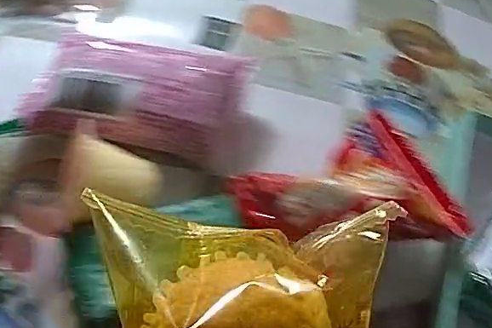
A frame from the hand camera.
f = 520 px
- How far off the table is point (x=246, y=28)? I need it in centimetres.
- 0.0cm.
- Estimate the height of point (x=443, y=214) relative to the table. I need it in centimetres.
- 3.8cm.
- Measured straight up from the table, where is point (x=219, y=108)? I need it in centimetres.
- 2.8cm.
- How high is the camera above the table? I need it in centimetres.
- 22.0cm.
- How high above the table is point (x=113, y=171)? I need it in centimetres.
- 3.1cm.
